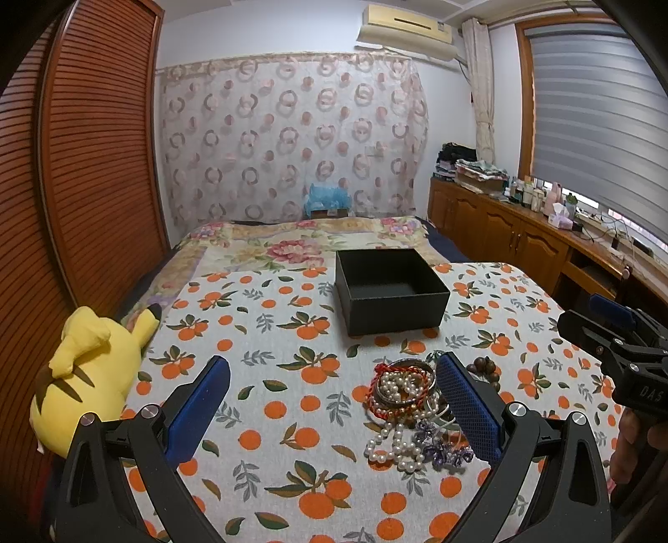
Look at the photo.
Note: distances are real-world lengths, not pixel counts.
* **pixel column 117, row 234 to pixel column 494, row 176 straight line:** 2.22 metres
* **range to pixel column 381, row 474:** 0.17 metres
* **pixel column 353, row 415 z-depth:** 0.22 metres
* **pixel column 454, row 168 z-depth:** 1.87 metres
* **pixel column 377, row 183 vs pixel column 117, row 234 nearer camera:** pixel column 117, row 234
